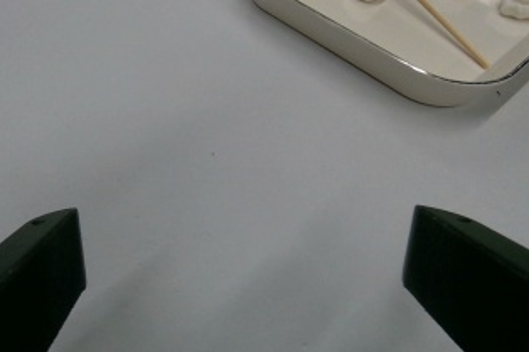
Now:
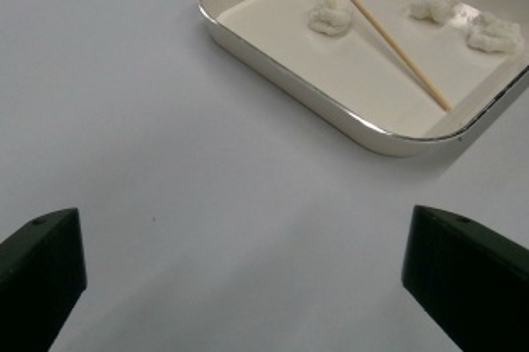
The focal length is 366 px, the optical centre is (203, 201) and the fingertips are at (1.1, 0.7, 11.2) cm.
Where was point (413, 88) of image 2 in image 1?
[453, 49]
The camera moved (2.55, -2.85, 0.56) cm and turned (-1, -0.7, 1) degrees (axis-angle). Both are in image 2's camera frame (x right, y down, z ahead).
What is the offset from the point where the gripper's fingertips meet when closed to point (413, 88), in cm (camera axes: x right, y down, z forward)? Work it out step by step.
Match in image 1: (453, 49)
Lens distortion: small
Corrected for the turn = (453, 49) rotated by (1, 0.7, -1) degrees = (459, 36)
Parallax in y = 36 - 88 = -52 px
Pixels from centre = 36 - 201 = -165 px
Depth = (focal length * move down - pixels from centre * move ahead) / parallax = (366 * (-2.85) - (-165) * 0.56) / (-52) = (-1043.1 - (-92.4)) / (-52) = -950.7 / (-52) = 18.3 cm
Right of the camera = (x - centre x) * depth / focal length = (413 - 203) * 18.3 / 366 = 10.5 cm
Down from the camera = (y - centre y) * depth / focal length = (88 - 201) * 18.3 / 366 = -5.7 cm
From the fingertips = (right, down, depth) - fingertips = (10.5, -5.7, 18.3) - (1.1, 0.7, 11.2) = (9.4, -6.4, 7.1) cm
Would the fingertips close on that exact spot? no
